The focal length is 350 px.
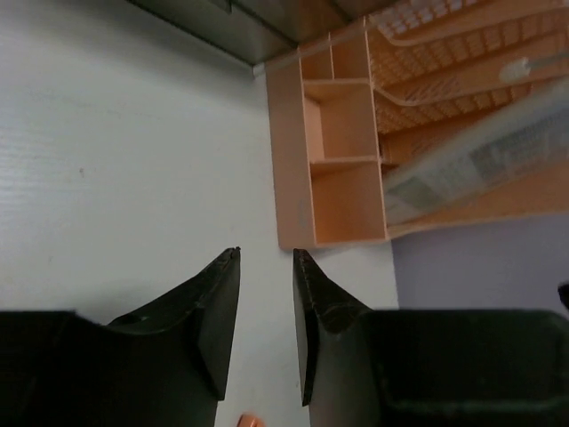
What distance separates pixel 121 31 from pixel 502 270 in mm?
623

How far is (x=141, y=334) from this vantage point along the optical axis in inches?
1.93

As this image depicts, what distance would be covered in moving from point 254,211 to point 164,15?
172mm

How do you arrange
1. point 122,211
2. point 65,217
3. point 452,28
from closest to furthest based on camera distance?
point 65,217
point 122,211
point 452,28

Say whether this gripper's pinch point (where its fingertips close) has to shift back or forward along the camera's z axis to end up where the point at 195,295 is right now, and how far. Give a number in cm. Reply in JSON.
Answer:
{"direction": "back", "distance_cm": 5.8}

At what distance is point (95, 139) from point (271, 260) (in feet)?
0.622

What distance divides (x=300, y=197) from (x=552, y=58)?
0.793 ft

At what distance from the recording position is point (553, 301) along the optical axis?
0.536 m

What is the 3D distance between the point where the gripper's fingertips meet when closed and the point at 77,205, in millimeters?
124

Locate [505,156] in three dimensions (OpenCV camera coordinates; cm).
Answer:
(24.5, -6.5, 37.1)

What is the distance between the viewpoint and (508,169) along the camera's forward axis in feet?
1.355

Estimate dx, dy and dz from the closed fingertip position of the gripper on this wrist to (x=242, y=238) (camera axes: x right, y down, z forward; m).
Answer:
(-0.026, 0.003, 0.161)

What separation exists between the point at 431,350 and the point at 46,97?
0.229 m

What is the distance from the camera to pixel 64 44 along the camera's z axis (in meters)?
0.202

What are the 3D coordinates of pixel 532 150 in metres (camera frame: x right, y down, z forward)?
(0.278, -0.072, 0.377)

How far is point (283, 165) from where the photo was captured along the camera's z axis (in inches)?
13.81

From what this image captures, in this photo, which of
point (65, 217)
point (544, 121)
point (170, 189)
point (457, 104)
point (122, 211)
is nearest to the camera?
point (65, 217)

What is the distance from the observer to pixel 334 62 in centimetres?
38.7

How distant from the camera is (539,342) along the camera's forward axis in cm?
3.2

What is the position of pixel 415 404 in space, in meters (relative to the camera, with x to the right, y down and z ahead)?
(0.012, 0.016, 0.029)

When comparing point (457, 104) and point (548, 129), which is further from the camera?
point (457, 104)

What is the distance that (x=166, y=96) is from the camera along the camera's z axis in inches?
10.16

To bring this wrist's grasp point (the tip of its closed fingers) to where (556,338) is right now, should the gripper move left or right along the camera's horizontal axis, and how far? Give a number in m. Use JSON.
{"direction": "right", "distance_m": 0.031}

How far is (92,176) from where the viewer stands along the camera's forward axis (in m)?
0.209

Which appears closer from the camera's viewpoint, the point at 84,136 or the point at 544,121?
the point at 84,136

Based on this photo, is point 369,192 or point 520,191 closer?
point 369,192

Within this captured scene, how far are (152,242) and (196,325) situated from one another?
0.173 meters
